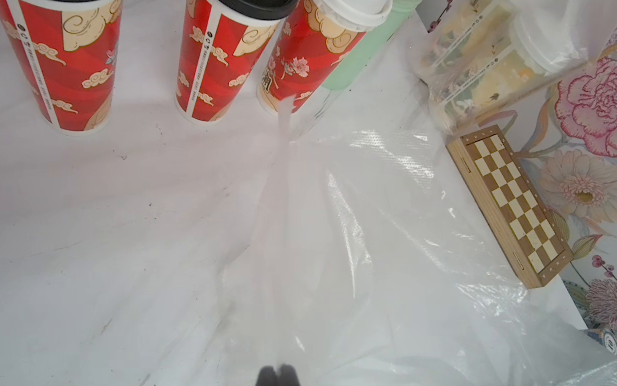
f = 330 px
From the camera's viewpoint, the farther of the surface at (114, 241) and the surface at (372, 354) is the surface at (372, 354).
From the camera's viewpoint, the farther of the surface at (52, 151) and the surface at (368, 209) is the surface at (368, 209).
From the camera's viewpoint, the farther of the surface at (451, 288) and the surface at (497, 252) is the surface at (497, 252).
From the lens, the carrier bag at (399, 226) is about 45.9 cm away.
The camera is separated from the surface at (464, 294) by 47.6 cm.
